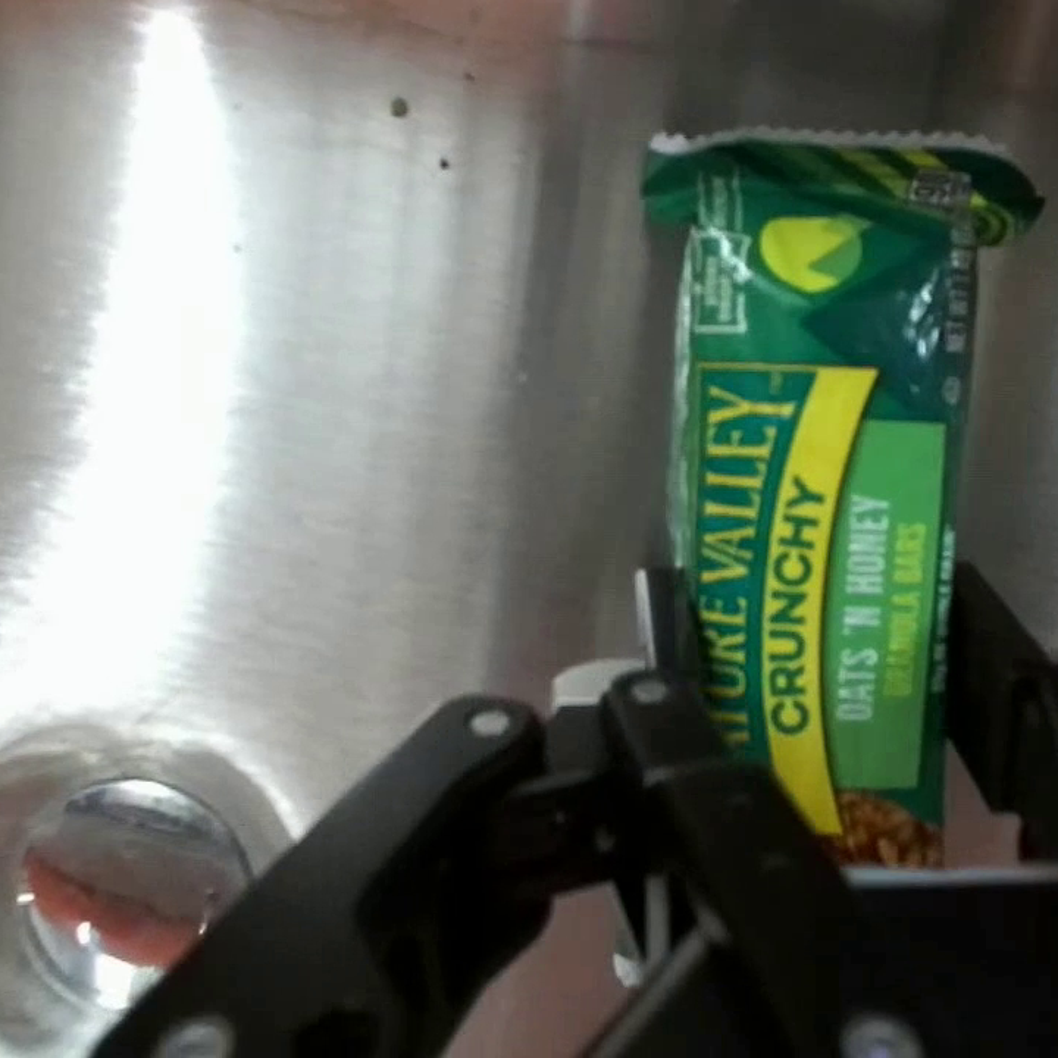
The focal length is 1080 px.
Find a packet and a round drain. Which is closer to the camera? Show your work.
Packet: pixel (842, 222), depth ~ 14.5 cm
Round drain: pixel (137, 869), depth ~ 18.8 cm
Compare the depths: 14.5 < 18.8
Closer to the camera: packet
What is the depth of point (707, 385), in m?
0.15
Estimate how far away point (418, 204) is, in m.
0.17
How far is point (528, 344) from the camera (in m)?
0.17
